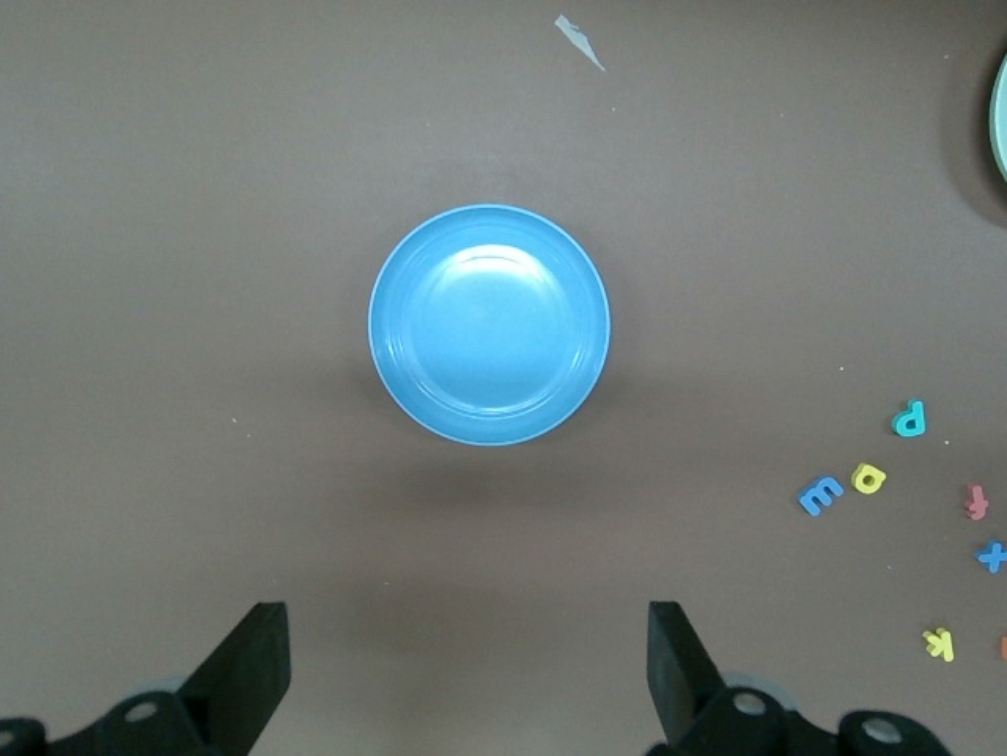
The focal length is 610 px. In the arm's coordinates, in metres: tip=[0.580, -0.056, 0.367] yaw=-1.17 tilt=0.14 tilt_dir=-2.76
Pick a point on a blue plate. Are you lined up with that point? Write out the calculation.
Blue plate: pixel (491, 326)
Going straight down, the gripper lands at: (496, 362)
Offset right in the picture ≈ -0.003 m
Offset up in the picture ≈ 0.031 m
Picture right, in the arm's axes = (cos(yaw), sin(yaw)) = (cos(-1.17), sin(-1.17)) = (0.390, -0.921)
Picture up, in the arm's axes = (-sin(yaw), cos(yaw)) = (0.921, 0.390)
Move = offset right × picture right + offset up × picture up = -0.003 × (0.390, -0.921) + 0.031 × (0.921, 0.390) = (0.027, 0.015) m
New position = tip + move = (0.580, -0.056) + (0.027, 0.015) = (0.607, -0.041) m
Distance to move = √(0.027² + 0.015²) = 0.031 m
Lined up (within 0.02 m)? 0.031 ≥ 0.02, so no
